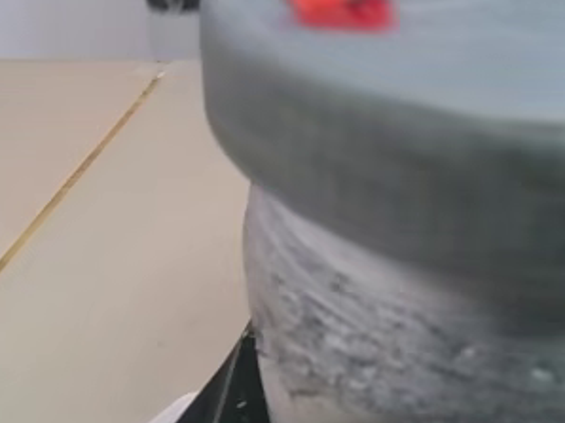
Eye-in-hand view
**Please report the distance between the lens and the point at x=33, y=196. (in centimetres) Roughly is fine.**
Roughly 47 centimetres.

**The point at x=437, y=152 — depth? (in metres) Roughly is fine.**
Roughly 0.05 metres.

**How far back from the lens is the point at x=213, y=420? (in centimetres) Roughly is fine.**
Roughly 7 centimetres.

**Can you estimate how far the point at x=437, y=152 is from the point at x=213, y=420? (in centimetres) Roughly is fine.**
Roughly 4 centimetres.

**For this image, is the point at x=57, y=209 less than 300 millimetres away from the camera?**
No.

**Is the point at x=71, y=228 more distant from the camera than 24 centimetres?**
Yes.

